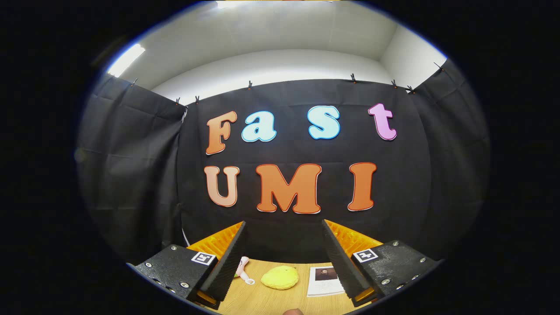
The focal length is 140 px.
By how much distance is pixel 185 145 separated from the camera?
110.8 cm

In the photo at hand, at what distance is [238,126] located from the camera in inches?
39.42

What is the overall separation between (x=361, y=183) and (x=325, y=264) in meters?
0.589

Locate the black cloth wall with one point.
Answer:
[131, 175]

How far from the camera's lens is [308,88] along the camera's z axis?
0.922 m

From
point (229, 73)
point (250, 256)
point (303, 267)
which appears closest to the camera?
point (303, 267)

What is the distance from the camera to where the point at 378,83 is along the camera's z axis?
79.8cm

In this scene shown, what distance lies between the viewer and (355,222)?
2.360 ft

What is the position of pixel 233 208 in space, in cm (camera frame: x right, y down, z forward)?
(-35.5, 36.3, 91.7)

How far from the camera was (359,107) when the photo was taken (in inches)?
32.05

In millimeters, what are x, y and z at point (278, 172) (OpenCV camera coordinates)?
(-33, 61, 865)

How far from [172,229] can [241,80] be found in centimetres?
170.3

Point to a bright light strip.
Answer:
(126, 59)

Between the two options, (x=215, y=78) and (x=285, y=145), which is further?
(x=215, y=78)

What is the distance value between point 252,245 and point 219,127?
3.474 ft

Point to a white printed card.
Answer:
(324, 282)

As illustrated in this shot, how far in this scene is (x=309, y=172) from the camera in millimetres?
820

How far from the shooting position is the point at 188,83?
1.304m

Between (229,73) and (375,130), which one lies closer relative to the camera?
(375,130)

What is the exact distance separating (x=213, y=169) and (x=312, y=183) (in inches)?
28.92
